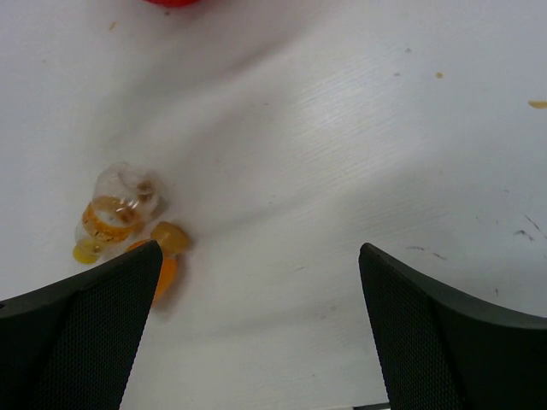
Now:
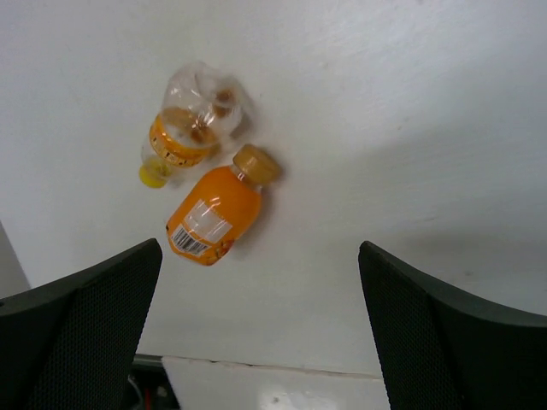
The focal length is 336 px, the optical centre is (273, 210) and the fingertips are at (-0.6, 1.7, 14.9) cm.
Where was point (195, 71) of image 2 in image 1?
[119, 169]
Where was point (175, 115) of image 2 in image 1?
[105, 203]
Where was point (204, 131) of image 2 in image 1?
[131, 214]
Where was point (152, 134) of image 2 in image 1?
[84, 218]
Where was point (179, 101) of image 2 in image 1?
[108, 192]
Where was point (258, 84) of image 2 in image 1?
[172, 177]
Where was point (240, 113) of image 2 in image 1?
[158, 198]
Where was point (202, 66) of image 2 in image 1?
[125, 165]
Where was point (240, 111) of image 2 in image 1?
[158, 197]
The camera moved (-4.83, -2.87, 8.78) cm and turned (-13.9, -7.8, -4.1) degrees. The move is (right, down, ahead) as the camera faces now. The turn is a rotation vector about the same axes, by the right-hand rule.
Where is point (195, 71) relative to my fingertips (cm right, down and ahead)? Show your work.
Match in image 1: (119, 169)
Lens distortion: small
Without the rotation = (119, 169) rotated by (13.9, 7.8, 4.1) degrees = (170, 77)
Parallax in x = 170 - 195 = -25 px
Pixels from centre = 170 - 273 = -103 px
Depth = (focal length * move right - pixels from centre * move ahead) / parallax = (336 * (-4.83) - (-103) * 8.78) / (-25) = (-1622.88 - (-904.34)) / (-25) = -718.54 / (-25) = 28.7 cm
Right of the camera = (x - centre x) * depth / focal length = (195 - 273) * 28.7 / 336 = -6.7 cm
Down from the camera = (y - centre y) * depth / focal length = (71 - 210) * 28.7 / 336 = -11.9 cm
Offset = (right, down, depth) - fingertips = (-6.7, -11.9, 28.7) - (-0.6, 1.7, 14.9) = (-6.1, -13.6, 13.8) cm
Between the fingers? no
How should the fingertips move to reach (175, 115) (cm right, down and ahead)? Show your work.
Match in image 1: (105, 203)
Lens distortion: small, but the shift is too small to rely on once the turn is undone
Depth by eye ≈ 30.0 cm
Right of the camera = (x - centre x) * depth / focal length = (175 - 273) * 30.0 / 336 = -8.8 cm
Down from the camera = (y - centre y) * depth / focal length = (115 - 210) * 30.0 / 336 = -8.5 cm
Offset = (right, down, depth) - fingertips = (-8.8, -8.5, 30.0) - (-0.6, 1.7, 14.9) = (-8.2, -10.2, 15.1) cm
Between the fingers? no
